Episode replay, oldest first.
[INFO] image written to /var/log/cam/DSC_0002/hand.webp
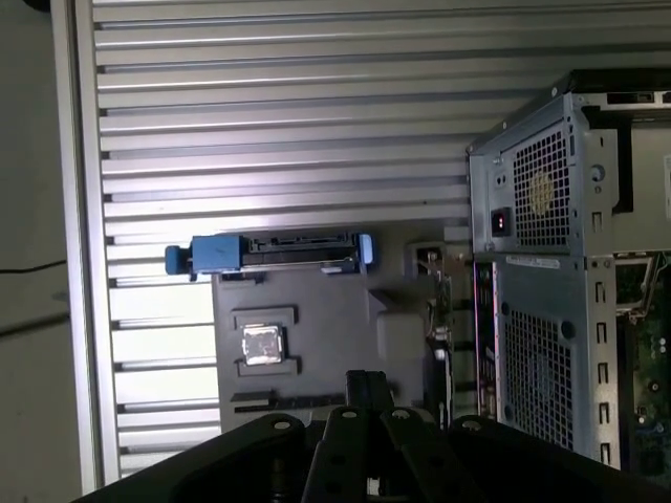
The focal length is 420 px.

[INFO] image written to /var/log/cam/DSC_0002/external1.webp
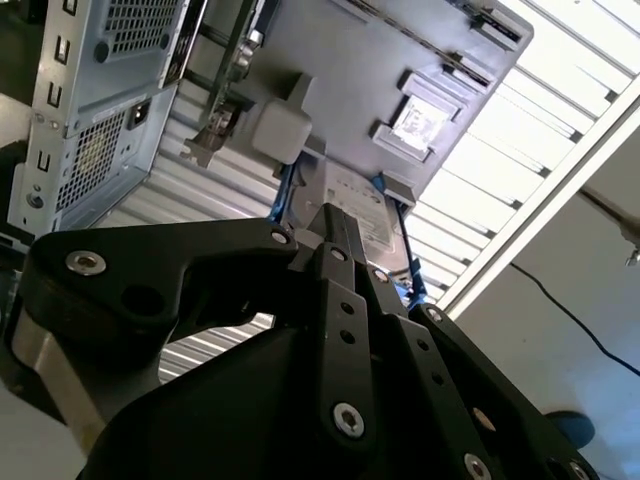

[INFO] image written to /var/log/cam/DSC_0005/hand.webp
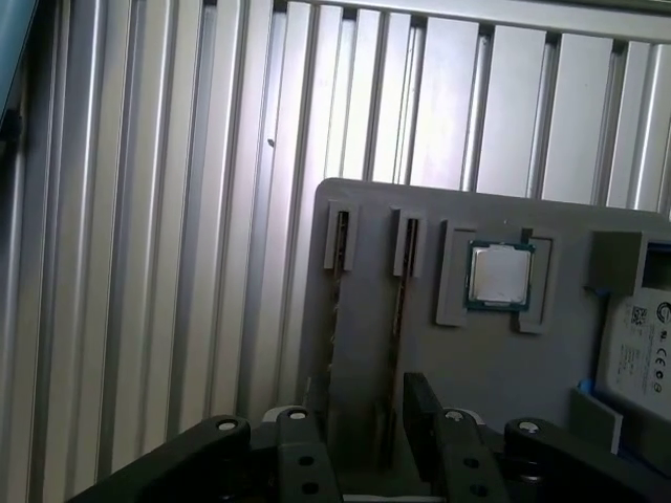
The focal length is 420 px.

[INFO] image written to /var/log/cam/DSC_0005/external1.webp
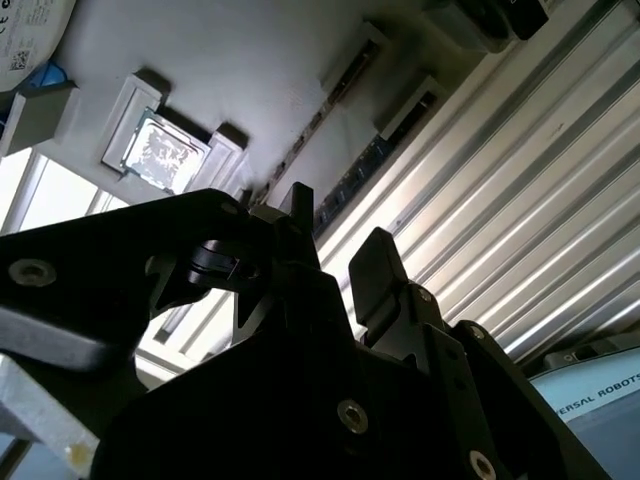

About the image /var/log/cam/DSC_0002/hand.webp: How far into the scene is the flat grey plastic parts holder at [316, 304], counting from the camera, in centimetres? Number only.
38
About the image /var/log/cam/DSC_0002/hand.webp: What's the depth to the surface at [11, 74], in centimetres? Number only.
113
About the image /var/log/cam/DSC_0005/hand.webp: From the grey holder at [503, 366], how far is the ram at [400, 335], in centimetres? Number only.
6
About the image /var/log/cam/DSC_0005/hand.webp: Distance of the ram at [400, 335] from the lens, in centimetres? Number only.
23
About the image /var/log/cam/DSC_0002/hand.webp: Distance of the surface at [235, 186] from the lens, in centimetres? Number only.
39
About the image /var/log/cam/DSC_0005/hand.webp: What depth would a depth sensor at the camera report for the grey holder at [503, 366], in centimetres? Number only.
24
